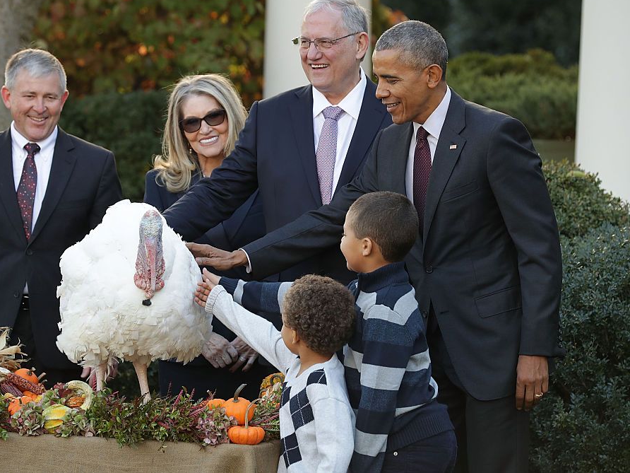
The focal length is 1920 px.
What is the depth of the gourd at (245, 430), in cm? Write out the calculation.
Endpoints: (252, 402), (251, 445)
Actual size ≈ 14.4 cm
Apparent size = √((252 − 251)² + (445 − 402)²) = 43 px
Distance = focal length × actual size / apparent size = 1920 × 14.4 / 43 = 643.0 cm
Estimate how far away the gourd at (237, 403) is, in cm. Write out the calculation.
Endpoints: (245, 384), (223, 408)
Actual size ≈ 11.2 cm
Apparent size = √((245 − 223)² + (408 − 384)²) = 33 px
Distance = focal length × actual size / apparent size = 1920 × 11.2 / 33 = 651.6 cm
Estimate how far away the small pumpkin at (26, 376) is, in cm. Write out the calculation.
Endpoints: (14, 371), (39, 381)
Actual size ≈ 10.5 cm
Apparent size = √((39 − 14)² + (381 − 371)²) = 27 px
Distance = focal length × actual size / apparent size = 1920 × 10.5 / 27 = 746.7 cm
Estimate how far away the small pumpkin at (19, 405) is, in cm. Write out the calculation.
Endpoints: (9, 414), (31, 397)
Actual size ≈ 10.0 cm
Apparent size = √((31 − 9)² + (414 − 397)²) = 28 px
Distance = focal length × actual size / apparent size = 1920 × 10.0 / 28 = 685.7 cm
